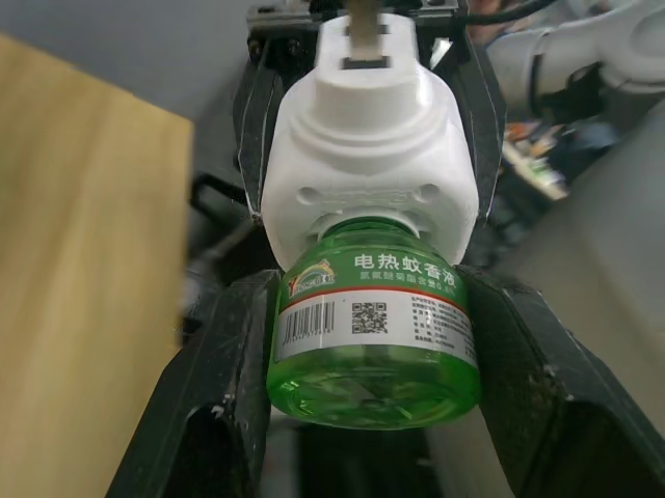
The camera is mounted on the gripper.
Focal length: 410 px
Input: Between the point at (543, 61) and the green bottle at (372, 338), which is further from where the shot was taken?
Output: The point at (543, 61), I'd say.
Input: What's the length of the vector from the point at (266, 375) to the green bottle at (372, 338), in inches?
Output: roughly 0.9in
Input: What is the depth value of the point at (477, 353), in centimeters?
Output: I'd estimate 7.9cm.
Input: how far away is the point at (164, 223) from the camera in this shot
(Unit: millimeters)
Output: That's 438mm.
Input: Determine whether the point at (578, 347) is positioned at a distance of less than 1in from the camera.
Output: no
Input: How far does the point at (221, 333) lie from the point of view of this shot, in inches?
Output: Close to 2.7in.
